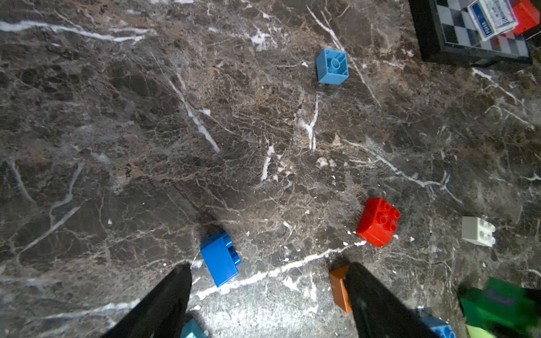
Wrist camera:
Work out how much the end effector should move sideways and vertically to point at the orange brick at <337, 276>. About 7.7 cm right and 10.5 cm down.
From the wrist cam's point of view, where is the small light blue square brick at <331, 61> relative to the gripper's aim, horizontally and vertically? Move 8.1 cm right and 8.8 cm up.
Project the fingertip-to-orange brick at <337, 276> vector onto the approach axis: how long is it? About 6.8 cm.
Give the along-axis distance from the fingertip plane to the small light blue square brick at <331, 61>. About 19.9 cm along the axis.
